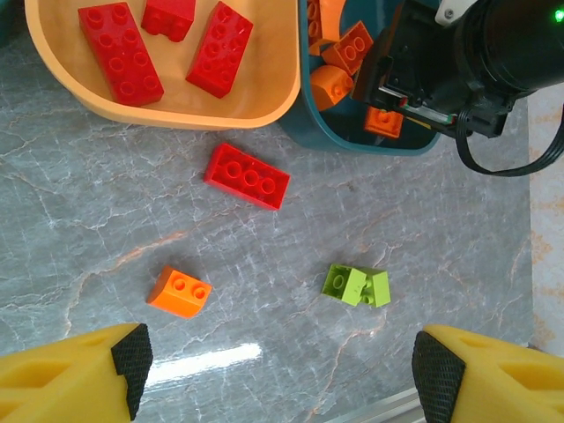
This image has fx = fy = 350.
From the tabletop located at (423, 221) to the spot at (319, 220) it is 15cm.
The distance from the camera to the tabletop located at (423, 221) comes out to 41cm.
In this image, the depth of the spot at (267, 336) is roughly 31cm.
